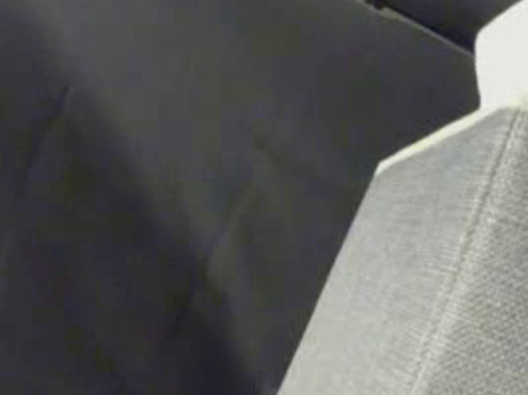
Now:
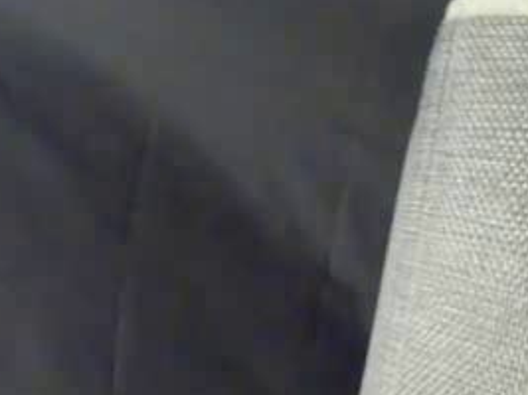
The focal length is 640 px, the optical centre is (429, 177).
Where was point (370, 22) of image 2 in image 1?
[314, 46]
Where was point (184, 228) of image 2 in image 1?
[76, 200]
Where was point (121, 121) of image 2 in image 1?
[44, 81]
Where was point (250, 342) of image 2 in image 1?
[110, 325]
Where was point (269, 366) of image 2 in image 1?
[124, 352]
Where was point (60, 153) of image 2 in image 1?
out of view
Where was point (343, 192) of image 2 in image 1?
[237, 198]
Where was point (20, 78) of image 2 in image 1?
out of view
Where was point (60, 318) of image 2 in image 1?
out of view
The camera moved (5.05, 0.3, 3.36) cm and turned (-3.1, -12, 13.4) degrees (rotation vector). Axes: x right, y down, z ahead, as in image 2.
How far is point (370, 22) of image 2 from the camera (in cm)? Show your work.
Match in image 1: (314, 46)
Lens distortion: too large to triangulate
Estimated depth ≈ 97.5 cm
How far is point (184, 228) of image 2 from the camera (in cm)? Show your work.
Match in image 1: (76, 200)
Lens distortion: too large to triangulate
Estimated depth ≈ 101.8 cm
